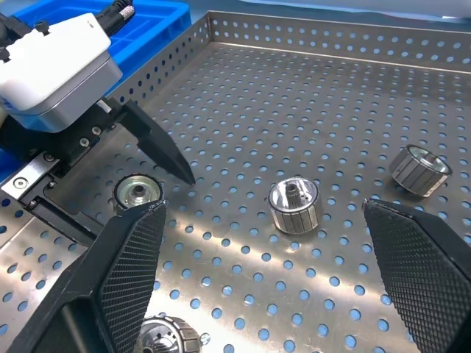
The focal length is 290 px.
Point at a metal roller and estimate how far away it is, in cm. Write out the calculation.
Position in the image: (416, 168)
Opposite edges: (399, 154), (438, 186)
Size in pixels = √((438 − 399)² + (186 − 154)²) = 50 px
Physical size ≈ 3.6 cm
Depth = focal length × physical size ÷ size in pixels = 290 × 3.6 ÷ 50 = 20.9 cm
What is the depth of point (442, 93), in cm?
32.5
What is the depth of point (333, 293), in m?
0.193
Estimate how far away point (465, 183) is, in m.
0.243
